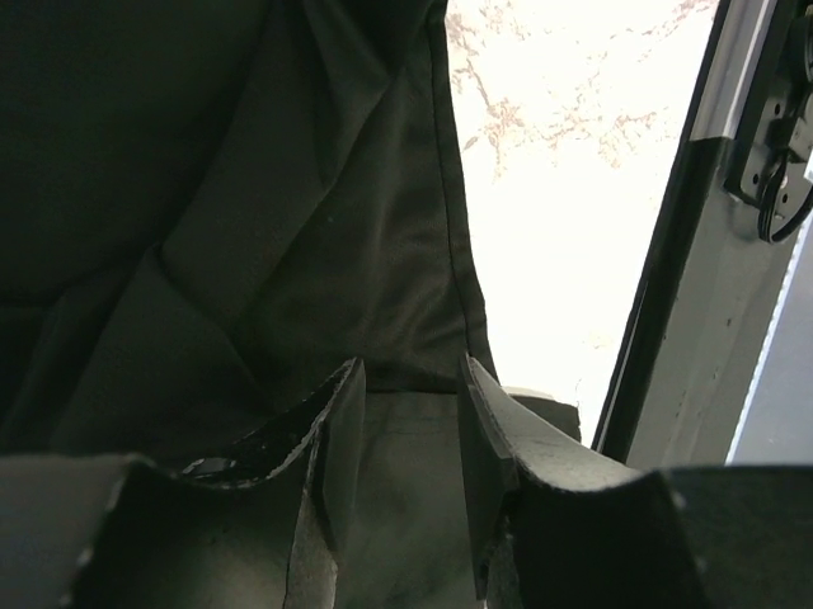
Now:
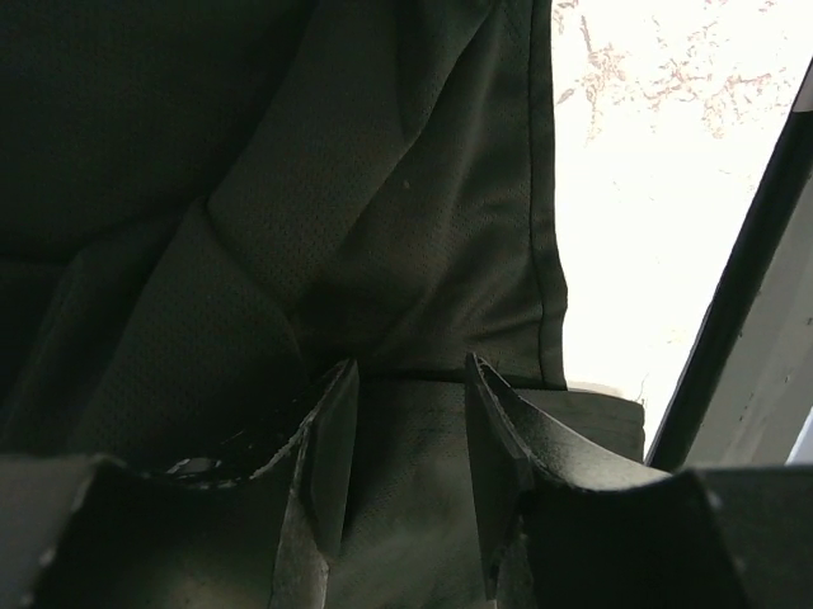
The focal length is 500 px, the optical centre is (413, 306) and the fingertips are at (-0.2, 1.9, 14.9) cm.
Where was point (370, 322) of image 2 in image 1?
[311, 340]
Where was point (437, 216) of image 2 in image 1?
[363, 246]
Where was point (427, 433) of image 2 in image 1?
[377, 440]
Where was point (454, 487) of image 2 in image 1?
[409, 487]
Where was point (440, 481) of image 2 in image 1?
[394, 481]
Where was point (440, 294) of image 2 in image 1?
[376, 314]
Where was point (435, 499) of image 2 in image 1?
[389, 498]
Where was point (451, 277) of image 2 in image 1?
[384, 298]
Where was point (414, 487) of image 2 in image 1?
[367, 487]
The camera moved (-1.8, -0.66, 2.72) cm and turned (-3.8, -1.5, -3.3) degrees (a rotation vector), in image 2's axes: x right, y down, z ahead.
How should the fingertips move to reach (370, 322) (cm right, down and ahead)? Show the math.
Same point in image 1: (311, 340)
Lens distortion: small
With the camera's turn undone = (311, 340) rotated by (3.8, 1.5, 3.3) degrees = (324, 301)
Disparity in x = 324 − 370 = -46 px
Pixels from centre = 324 − 413 = -89 px
Depth = (focal length × move right − pixels from centre × move ahead) ÷ disparity = (500 × (-1.8) − (-89) × 2.72) ÷ (-46) = (-900 − (-242.08)) ÷ (-46) = -657.92 ÷ (-46) = 14.3 cm
Right of the camera = (x − centre x) × depth ÷ focal length = (370 − 413) × 14.3 ÷ 500 = -1.2 cm
Down from the camera = (y − centre y) × depth ÷ focal length = (322 − 306) × 14.3 ÷ 500 = 0.5 cm
Offset = (right, down, depth) − fingertips = (-1.2, 0.5, 14.3) − (-0.2, 1.9, 14.9) = (-1.0, -1.4, -0.6) cm
Between the fingers? maybe
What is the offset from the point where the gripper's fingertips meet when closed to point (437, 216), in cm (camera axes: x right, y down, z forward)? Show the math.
Same point in image 1: (363, 246)
Lens distortion: small
With the camera's turn undone = (363, 246) rotated by (3.8, 1.5, 3.3) degrees = (380, 210)
Disparity in x = 380 − 437 = -57 px
Pixels from centre = 380 − 413 = -33 px
Depth = (focal length × move right − pixels from centre × move ahead) ÷ disparity = (500 × (-1.8) − (-33) × 2.72) ÷ (-57) = (-900 − (-89.76)) ÷ (-57) = -810.24 ÷ (-57) = 14.2 cm
Right of the camera = (x − centre x) × depth ÷ focal length = (437 − 413) × 14.2 ÷ 500 = 0.7 cm
Down from the camera = (y − centre y) × depth ÷ focal length = (216 − 306) × 14.2 ÷ 500 = -2.6 cm
Offset = (right, down, depth) − fingertips = (0.7, -2.6, 14.2) − (-0.2, 1.9, 14.9) = (0.9, -4.5, -0.7) cm
Between the fingers? no
